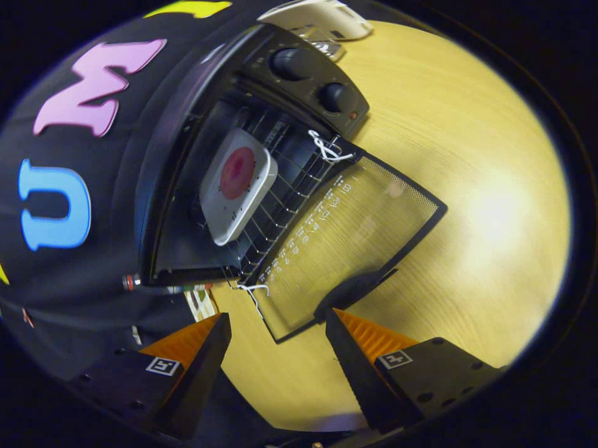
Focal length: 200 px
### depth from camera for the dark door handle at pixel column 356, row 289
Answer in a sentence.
The distance from the camera to the dark door handle at pixel column 356, row 289 comes out to 22.5 cm.

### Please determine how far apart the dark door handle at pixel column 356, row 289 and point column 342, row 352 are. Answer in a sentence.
The dark door handle at pixel column 356, row 289 and point column 342, row 352 are 13.0 cm apart.

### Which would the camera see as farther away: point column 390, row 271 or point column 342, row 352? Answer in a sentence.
In this photo, of point column 390, row 271 and point column 342, row 352, the more distant one is point column 390, row 271.

